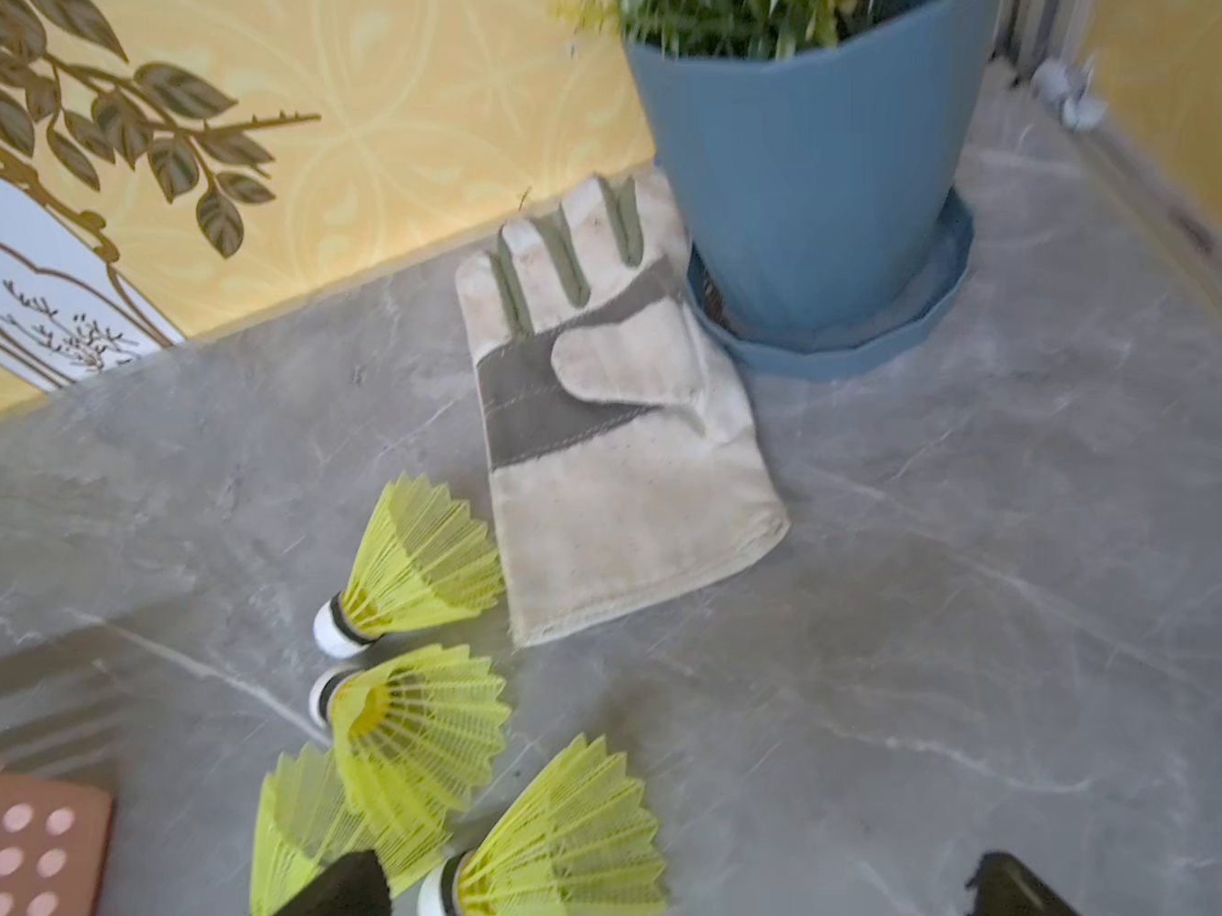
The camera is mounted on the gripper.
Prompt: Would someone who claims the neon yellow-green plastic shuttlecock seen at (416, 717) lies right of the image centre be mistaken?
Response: yes

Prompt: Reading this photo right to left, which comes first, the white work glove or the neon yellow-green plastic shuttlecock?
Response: the white work glove

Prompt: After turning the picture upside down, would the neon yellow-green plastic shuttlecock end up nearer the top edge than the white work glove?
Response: yes

